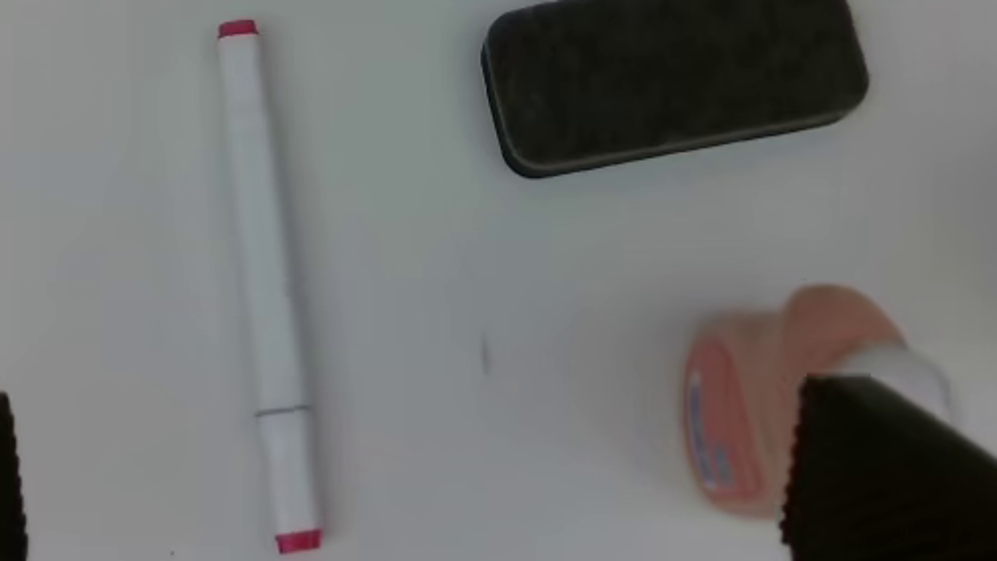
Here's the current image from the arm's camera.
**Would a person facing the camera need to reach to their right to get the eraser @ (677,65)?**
No

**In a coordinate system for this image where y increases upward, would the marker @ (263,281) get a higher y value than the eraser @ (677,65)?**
No

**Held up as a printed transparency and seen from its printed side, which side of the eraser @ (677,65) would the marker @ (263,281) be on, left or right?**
Left

